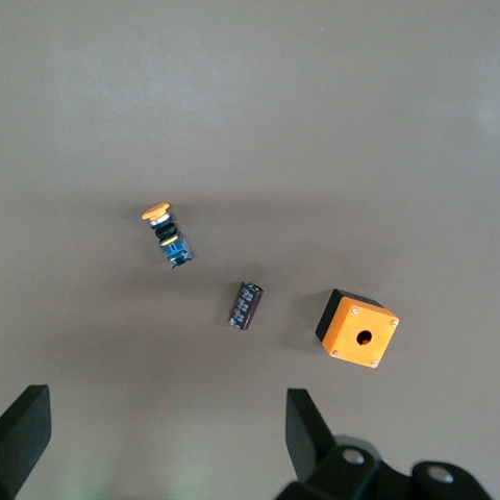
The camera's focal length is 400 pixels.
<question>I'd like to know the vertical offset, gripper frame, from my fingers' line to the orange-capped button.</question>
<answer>Up by 1.5 inches</answer>
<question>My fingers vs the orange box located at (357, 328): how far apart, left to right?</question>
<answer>Right by 8.8 inches</answer>
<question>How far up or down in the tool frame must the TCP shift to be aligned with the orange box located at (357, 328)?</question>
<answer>Down by 3.3 inches</answer>
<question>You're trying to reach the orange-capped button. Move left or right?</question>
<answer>Left</answer>
